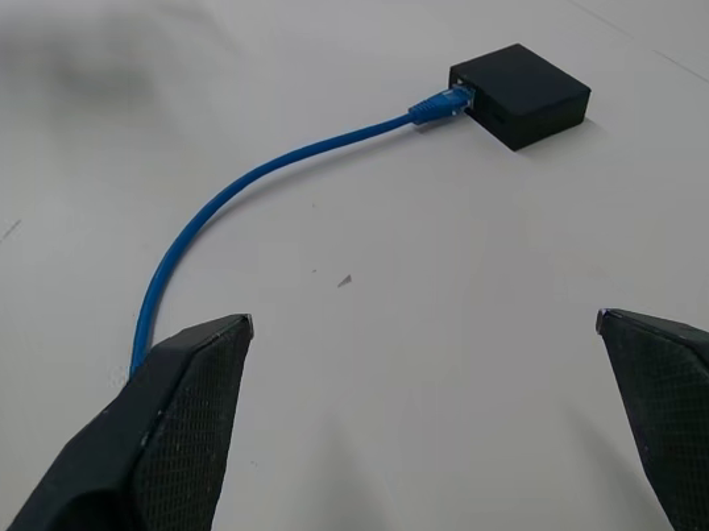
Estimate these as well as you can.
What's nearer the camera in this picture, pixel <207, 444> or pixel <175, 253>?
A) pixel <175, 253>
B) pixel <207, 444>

B)

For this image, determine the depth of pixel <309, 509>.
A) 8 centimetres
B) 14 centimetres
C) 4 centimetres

B)

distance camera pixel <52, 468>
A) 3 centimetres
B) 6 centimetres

B)

